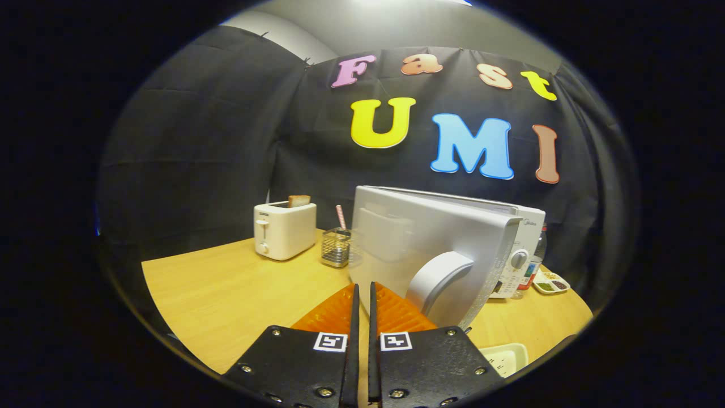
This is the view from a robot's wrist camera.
The surface at (x=456, y=185) and the surface at (x=459, y=130): distance?
1: 137 millimeters
2: 258 millimeters
3: 484 millimeters
2: 258 millimeters
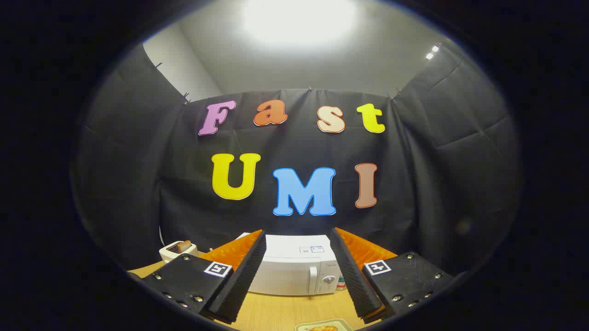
The surface at (x=185, y=118) and the surface at (x=284, y=200): distance?
1: 2904 millimeters
2: 1026 millimeters
3: 2053 millimeters
4: 1451 millimeters
2: 1026 millimeters
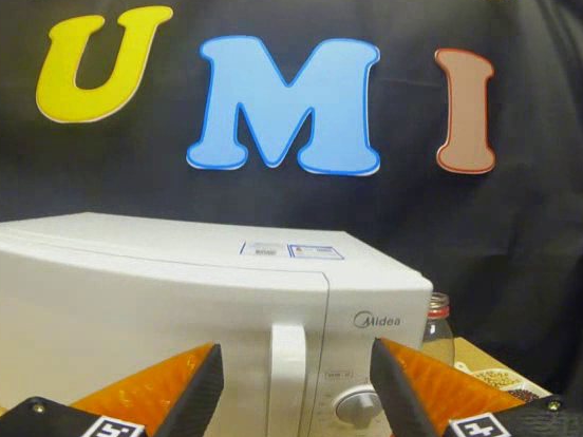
The surface at (x=524, y=391) and the surface at (x=559, y=215): distance?
1: 954 millimeters
2: 456 millimeters
2: 456 millimeters
